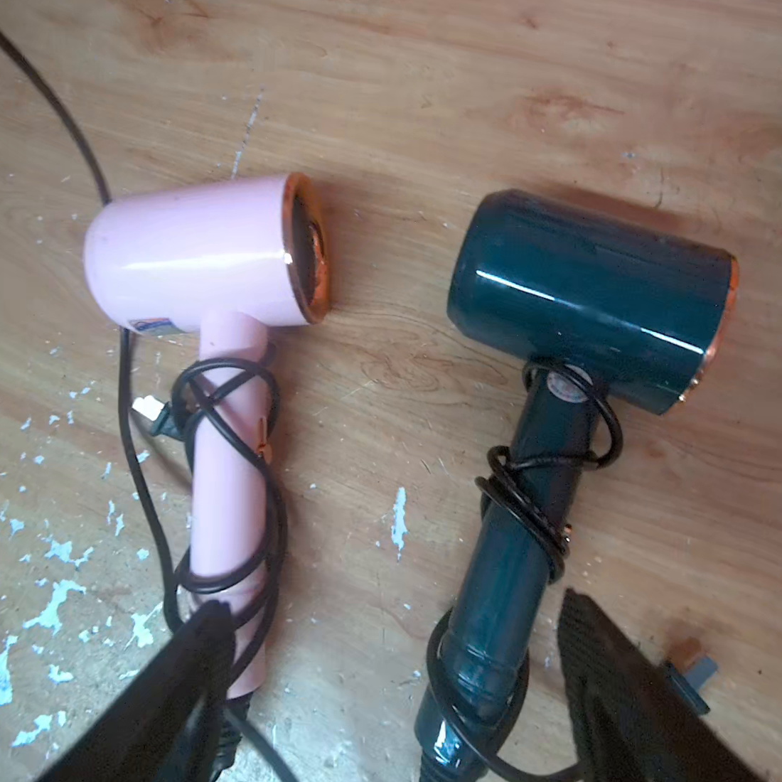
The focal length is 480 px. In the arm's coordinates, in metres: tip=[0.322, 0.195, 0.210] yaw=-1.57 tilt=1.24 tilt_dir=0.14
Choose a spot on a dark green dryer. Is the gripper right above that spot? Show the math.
Dark green dryer: pixel (588, 296)
Where the gripper would land: (548, 739)
Gap right in the picture ≈ 0.060 m
Gap up in the picture ≈ 0.115 m
Picture right, in the arm's axes = (cos(yaw), sin(yaw)) = (cos(-1.57), sin(-1.57)) = (0.001, -1.000)
Picture up, in the arm's axes = (-sin(yaw), cos(yaw)) = (1.000, 0.001)
Move = gap right · picture right + gap up · picture up = 0.060 · (0.001, -1.000) + 0.115 · (1.000, 0.001) = (0.115, -0.060) m
Target = tip + move = (0.322, 0.195) + (0.115, -0.060) = (0.437, 0.135) m
Length of the move = √(0.115² + (-0.060)²) = 0.130 m
Lined up (within 0.02 m)? 0.130 ≥ 0.02, so no
